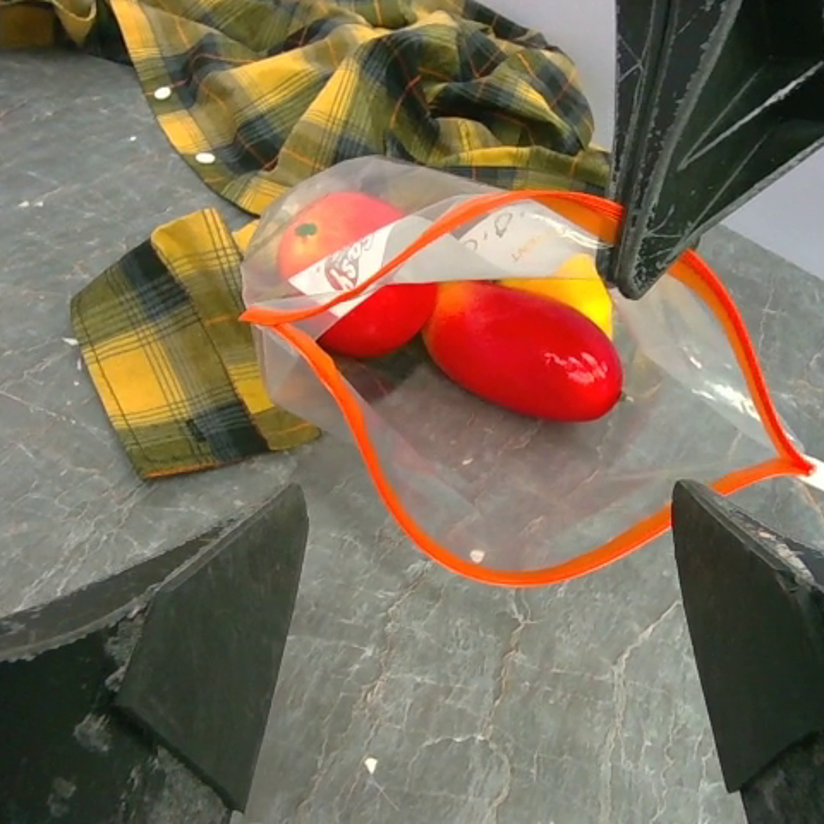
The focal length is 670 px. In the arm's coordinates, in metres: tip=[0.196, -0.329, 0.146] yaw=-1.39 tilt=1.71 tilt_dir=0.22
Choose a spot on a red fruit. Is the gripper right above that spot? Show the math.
Red fruit: at (527, 352)
Spot straight below the gripper: (399, 739)
Gap right in the picture ≈ 0.040 m
Gap up in the picture ≈ 0.176 m
Picture right, in the arm's axes = (cos(yaw), sin(yaw)) = (cos(-1.39), sin(-1.39)) = (0.180, -0.984)
Picture up, in the arm's axes = (-sin(yaw), cos(yaw)) = (0.984, 0.180)
Move = gap right × picture right + gap up × picture up = 0.040 × (0.180, -0.984) + 0.176 × (0.984, 0.180) = (0.180, -0.008) m
New position = tip + move = (0.196, -0.329) + (0.180, -0.008) = (0.376, -0.337) m
Length of the move = √(0.180² + (-0.008)²) = 0.180 m
Lined up (within 0.02 m)? 0.180 ≥ 0.02, so no
